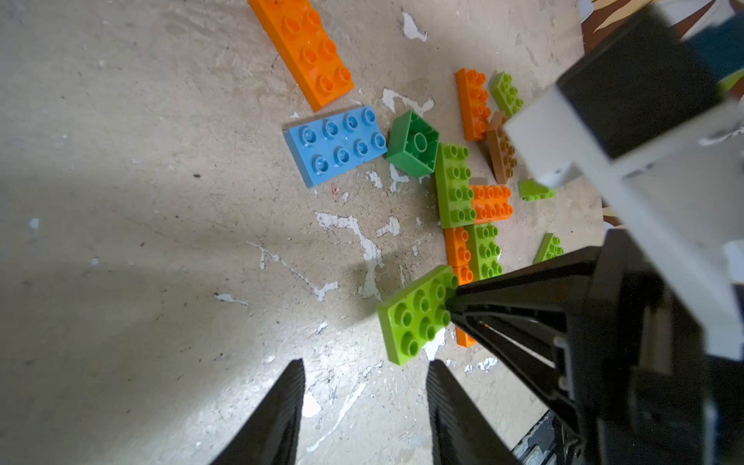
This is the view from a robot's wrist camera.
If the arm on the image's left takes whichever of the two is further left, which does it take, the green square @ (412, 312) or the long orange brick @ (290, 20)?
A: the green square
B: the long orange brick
B
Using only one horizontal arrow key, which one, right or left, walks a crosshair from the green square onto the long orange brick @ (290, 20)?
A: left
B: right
A
